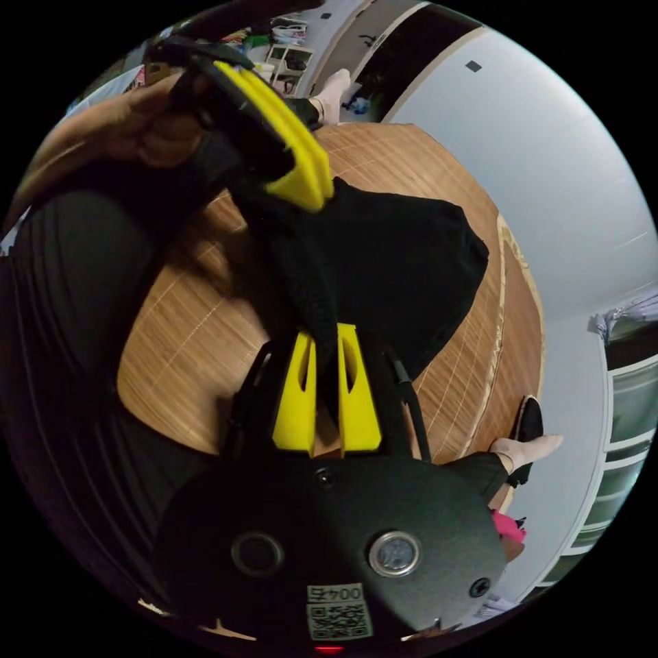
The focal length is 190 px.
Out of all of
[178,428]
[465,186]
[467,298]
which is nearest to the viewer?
[178,428]

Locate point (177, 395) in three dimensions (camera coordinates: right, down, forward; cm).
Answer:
(-20.1, 8.1, 19.3)

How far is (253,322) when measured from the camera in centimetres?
23.9

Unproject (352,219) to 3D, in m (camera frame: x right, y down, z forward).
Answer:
(0.036, -0.196, 0.295)

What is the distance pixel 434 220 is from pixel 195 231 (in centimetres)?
51.6

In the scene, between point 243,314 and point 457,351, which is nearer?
point 243,314

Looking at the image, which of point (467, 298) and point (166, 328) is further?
point (467, 298)

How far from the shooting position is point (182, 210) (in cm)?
20.1

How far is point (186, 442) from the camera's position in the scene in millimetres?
185

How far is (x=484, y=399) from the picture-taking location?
1.287ft

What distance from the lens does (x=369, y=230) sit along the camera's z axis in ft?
0.99

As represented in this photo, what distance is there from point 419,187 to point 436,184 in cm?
17.0

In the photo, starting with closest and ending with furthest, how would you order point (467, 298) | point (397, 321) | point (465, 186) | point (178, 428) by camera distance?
1. point (178, 428)
2. point (397, 321)
3. point (467, 298)
4. point (465, 186)

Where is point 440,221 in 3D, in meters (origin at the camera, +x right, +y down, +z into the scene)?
(0.284, -0.292, 0.402)

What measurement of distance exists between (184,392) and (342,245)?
0.31m

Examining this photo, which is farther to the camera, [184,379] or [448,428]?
[448,428]

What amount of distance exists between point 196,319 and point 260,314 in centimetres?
8.8

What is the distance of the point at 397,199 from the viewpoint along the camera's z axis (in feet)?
1.15

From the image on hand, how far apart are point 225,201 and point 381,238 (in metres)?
0.28

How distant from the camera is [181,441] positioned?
0.599ft

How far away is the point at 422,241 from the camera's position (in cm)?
35.0

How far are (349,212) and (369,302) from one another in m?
0.17

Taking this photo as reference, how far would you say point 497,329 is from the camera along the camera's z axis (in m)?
0.47
